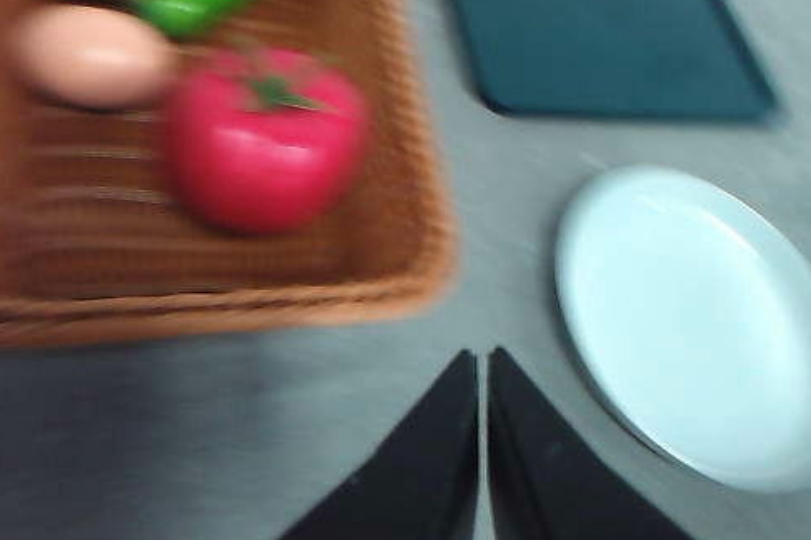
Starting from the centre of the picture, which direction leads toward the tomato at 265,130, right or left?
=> left
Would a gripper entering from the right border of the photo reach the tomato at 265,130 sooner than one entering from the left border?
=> no
